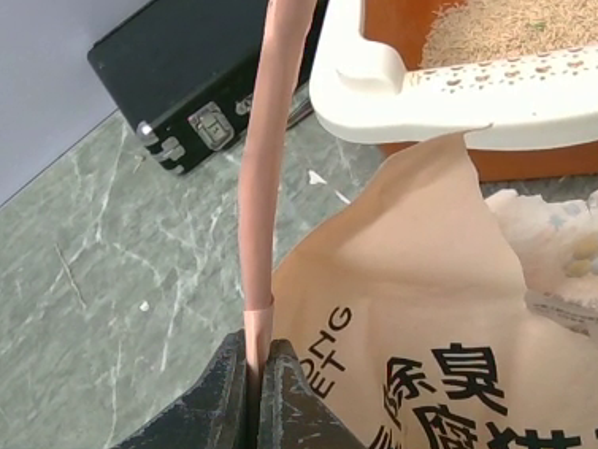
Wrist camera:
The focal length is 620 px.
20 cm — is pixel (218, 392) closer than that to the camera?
yes
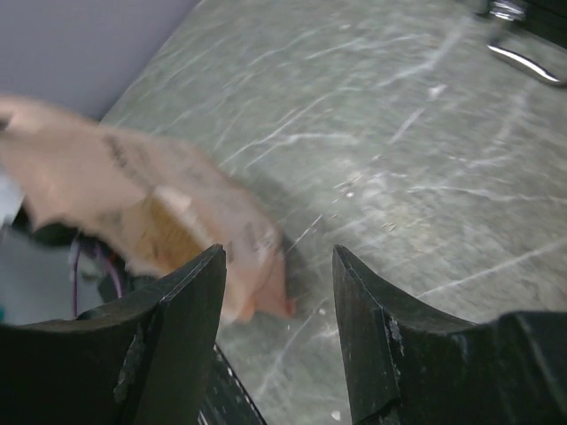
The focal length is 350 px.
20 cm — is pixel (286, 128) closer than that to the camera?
no
